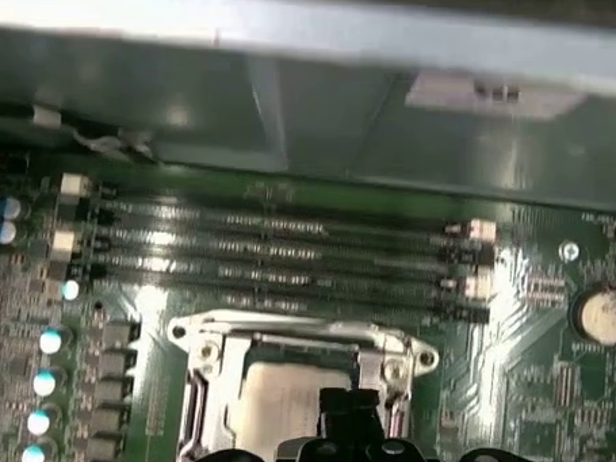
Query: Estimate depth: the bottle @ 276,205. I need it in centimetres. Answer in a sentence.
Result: I can't spot any bottle.
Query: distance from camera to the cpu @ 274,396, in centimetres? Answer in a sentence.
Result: I'd say 19.7 cm.
